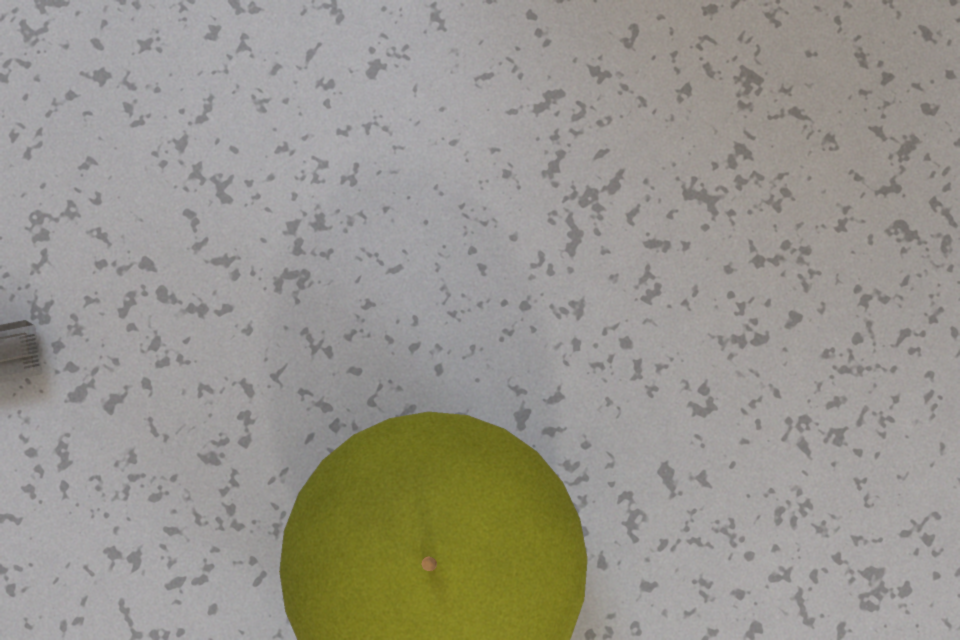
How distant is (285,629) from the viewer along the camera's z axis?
1.047 feet

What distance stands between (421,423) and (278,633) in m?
0.068

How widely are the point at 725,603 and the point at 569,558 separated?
0.194 ft

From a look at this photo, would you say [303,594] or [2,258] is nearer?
[303,594]

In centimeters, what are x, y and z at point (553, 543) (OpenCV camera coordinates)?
(1.4, 4.3, 27.5)

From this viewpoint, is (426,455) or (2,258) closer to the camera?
(426,455)

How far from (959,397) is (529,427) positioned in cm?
9.9

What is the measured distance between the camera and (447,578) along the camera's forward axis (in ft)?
0.869

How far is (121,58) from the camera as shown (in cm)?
34.2

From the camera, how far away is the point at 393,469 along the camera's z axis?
273 millimetres

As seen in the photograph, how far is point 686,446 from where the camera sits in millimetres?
327

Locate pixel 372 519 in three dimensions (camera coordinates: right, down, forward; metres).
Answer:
(-0.020, 0.037, 0.269)

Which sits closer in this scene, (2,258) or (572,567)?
(572,567)

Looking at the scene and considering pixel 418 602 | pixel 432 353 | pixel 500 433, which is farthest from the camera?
pixel 432 353

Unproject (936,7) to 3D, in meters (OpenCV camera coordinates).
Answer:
(0.110, -0.075, 0.346)

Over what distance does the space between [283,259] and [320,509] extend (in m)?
0.078

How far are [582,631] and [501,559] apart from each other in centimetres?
6.1

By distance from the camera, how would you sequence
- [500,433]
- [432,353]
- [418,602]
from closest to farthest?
[418,602] → [500,433] → [432,353]

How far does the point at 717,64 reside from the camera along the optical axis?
34.3 cm

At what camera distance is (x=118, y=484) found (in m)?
0.324

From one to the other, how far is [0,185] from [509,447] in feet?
0.463

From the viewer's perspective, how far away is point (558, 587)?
27.5 cm

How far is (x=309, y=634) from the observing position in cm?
27.6
